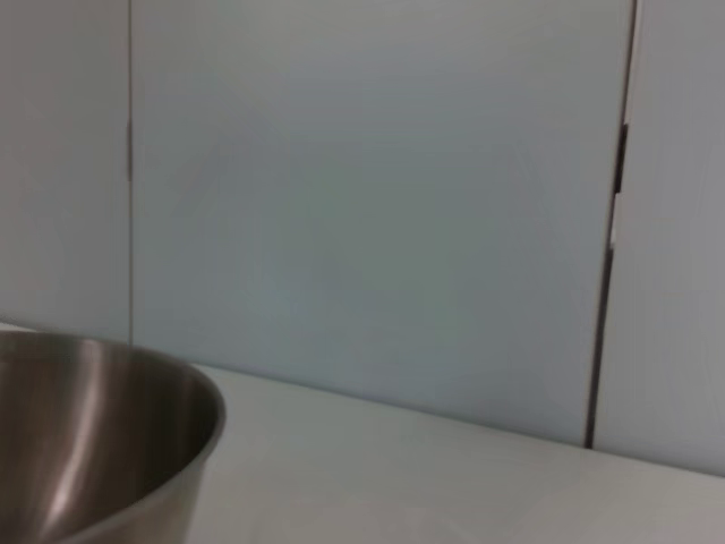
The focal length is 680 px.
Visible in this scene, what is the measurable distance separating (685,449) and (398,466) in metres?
0.193

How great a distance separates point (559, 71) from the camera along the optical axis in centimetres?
44.7

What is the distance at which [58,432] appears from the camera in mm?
309

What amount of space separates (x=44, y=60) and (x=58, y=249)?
16.7 centimetres

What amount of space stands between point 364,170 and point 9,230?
368 mm

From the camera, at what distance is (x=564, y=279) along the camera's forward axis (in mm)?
469

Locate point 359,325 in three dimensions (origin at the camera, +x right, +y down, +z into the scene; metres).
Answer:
(-0.008, 0.041, 0.537)

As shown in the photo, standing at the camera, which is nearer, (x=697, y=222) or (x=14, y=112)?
(x=697, y=222)

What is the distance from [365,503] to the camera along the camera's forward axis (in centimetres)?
39.7

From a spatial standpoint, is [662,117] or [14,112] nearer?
[662,117]

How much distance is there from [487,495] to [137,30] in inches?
17.47

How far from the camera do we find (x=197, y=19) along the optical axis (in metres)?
0.537

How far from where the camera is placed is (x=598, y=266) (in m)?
0.459

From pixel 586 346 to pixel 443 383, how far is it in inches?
4.29

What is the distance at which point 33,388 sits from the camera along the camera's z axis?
313 millimetres

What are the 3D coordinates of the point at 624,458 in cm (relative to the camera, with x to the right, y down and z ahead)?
(17.3, 12.6, 47.1)

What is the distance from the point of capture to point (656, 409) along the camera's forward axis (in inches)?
18.18

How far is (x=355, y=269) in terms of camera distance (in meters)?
0.528

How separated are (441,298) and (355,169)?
0.380 ft

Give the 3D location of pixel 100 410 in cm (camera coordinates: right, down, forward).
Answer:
(-12.0, 6.1, 30.9)
